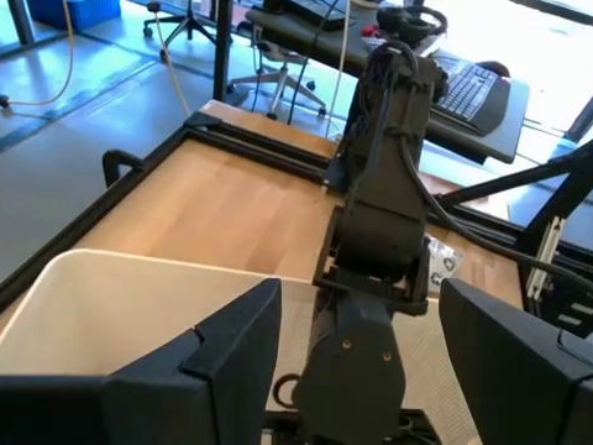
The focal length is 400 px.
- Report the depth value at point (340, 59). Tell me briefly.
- Depth: 0.997 meters.
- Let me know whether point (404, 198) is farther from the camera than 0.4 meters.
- no
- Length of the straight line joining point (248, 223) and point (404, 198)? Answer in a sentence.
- It's about 0.430 meters.
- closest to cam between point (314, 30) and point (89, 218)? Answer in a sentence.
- It's point (89, 218).
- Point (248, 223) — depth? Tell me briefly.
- Approximately 0.705 meters.
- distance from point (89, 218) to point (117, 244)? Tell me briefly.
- About 0.062 meters apart.
